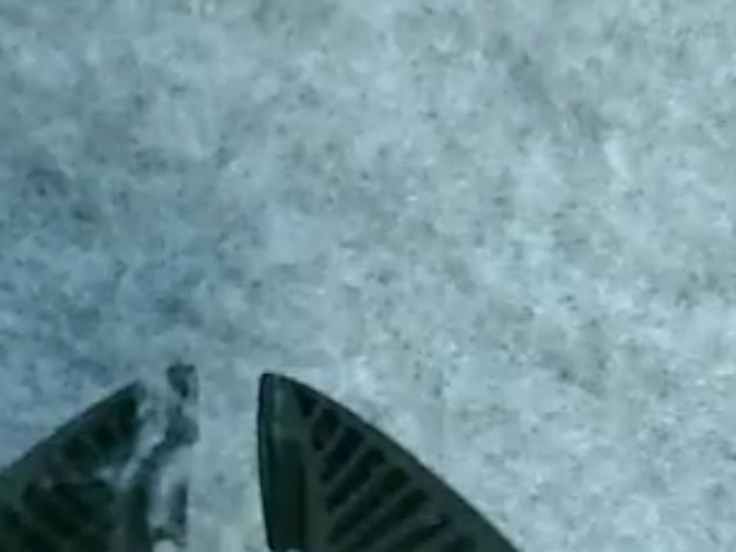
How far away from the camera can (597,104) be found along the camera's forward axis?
14.1 centimetres

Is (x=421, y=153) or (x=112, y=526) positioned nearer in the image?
(x=112, y=526)

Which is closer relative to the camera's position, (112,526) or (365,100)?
(112,526)

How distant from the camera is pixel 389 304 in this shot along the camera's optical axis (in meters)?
0.135

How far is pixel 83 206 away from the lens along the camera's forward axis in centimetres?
12.7

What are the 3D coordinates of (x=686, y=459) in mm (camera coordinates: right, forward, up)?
(41, 144, -23)

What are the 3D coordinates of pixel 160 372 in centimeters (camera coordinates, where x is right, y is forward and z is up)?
(-2.5, 12.9, -1.1)

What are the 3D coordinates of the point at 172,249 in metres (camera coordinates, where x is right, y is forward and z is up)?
(-0.023, 0.129, 0.003)

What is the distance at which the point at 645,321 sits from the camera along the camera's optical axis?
143mm

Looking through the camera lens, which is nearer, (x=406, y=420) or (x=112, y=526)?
(x=112, y=526)

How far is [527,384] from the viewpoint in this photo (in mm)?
139

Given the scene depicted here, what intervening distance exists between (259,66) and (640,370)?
0.062 metres

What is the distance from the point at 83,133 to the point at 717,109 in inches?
3.22

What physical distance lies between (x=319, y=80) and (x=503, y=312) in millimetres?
37

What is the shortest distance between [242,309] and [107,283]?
0.016 metres

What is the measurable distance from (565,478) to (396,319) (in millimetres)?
29

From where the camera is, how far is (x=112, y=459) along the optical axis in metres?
0.107

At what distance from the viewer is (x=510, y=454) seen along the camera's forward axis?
13.9cm

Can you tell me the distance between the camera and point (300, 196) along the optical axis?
13.3cm

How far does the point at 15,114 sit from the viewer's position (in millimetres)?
125

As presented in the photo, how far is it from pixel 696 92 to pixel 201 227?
6.7cm
